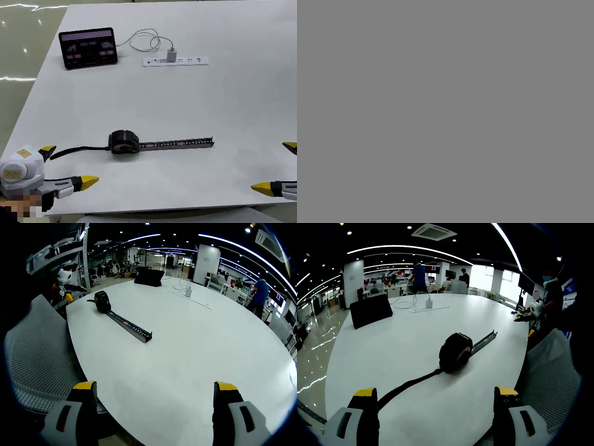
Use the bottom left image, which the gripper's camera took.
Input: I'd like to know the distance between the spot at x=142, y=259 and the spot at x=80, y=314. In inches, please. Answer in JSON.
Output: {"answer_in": 239.0}
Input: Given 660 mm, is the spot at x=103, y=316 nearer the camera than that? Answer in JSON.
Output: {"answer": true}
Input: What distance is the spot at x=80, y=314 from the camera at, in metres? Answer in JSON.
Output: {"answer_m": 0.371}
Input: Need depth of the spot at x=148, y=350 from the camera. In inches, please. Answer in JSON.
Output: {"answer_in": 9.7}
